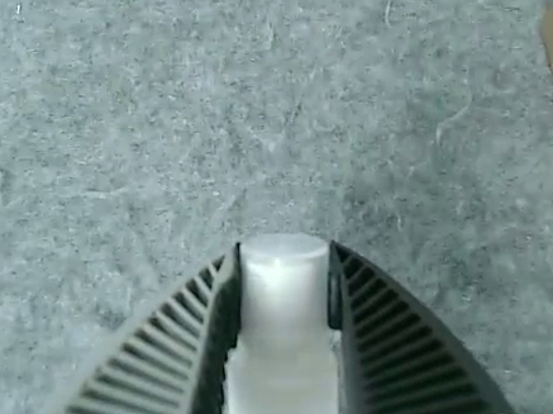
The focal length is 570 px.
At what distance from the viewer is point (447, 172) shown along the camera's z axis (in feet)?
0.877

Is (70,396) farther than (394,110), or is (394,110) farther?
(394,110)

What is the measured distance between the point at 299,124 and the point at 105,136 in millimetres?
95

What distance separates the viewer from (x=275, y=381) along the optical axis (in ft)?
0.443

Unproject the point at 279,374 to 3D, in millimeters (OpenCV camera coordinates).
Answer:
(1, 39, 135)

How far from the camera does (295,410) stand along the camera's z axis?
0.448 ft

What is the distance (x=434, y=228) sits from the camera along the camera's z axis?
0.260 m

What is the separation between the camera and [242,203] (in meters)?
0.272

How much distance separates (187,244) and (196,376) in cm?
17.5

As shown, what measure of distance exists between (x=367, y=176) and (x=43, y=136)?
0.160 metres

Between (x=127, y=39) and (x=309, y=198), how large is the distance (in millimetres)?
128

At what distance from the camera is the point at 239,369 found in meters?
0.137

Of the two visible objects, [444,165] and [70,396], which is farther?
[444,165]

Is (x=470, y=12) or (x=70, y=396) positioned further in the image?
(x=470, y=12)

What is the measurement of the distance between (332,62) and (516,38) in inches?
3.77

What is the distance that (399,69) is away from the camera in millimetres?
284

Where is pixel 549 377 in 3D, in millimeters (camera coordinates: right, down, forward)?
(117, 73, 238)

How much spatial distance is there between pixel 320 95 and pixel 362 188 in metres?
0.053

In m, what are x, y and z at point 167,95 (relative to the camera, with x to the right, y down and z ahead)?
(-0.054, -0.056, 0.291)

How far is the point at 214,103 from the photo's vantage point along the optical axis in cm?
28.7

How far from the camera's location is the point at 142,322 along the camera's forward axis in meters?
0.110
